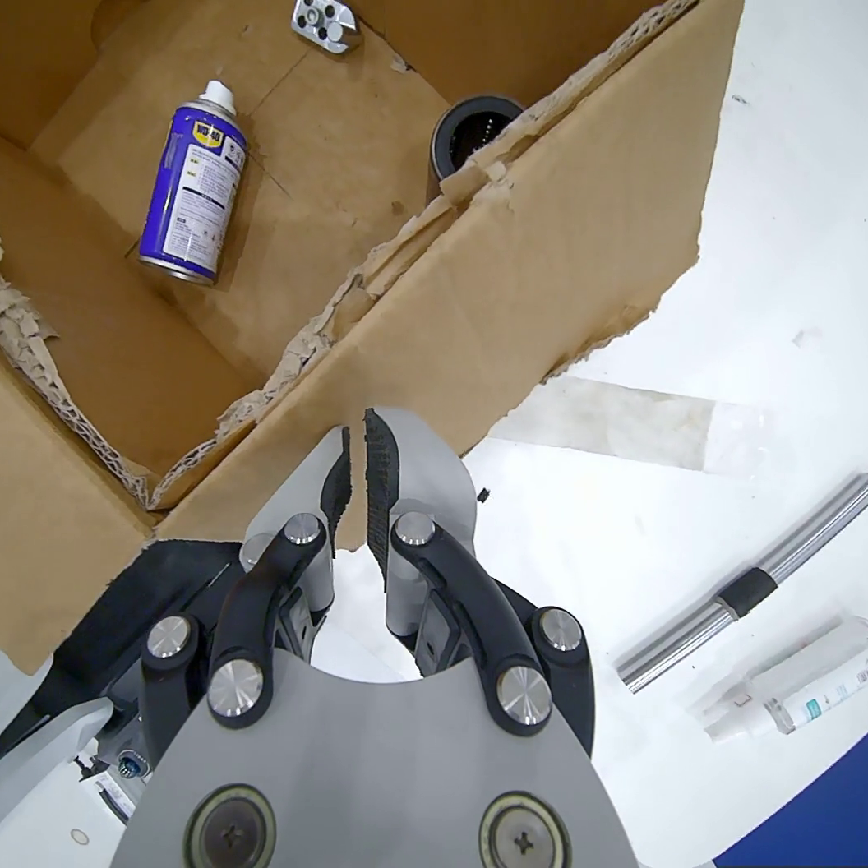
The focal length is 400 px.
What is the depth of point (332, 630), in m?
0.295
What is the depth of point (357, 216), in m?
0.256
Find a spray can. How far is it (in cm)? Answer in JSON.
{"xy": [194, 189], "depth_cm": 22.6}
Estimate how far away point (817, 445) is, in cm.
24.9
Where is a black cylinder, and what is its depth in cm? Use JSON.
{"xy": [466, 136], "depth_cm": 18.8}
